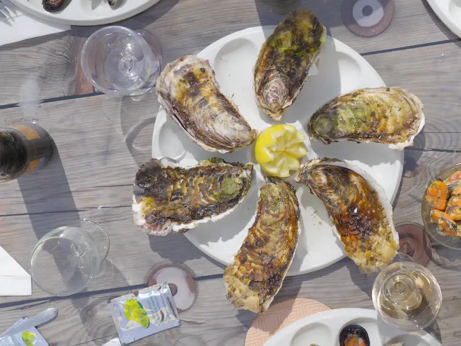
The depth of the white round plate located at (310, 98) is 21in.
To grasp the wine glass with white wine located at (406, 294), the gripper must open about 3in.
In reality, the white round plate located at (310, 98) is 10in wide.
The straight-line distance between the wine glass located at (121, 60) and the grilled oyster located at (265, 249) is 10in.
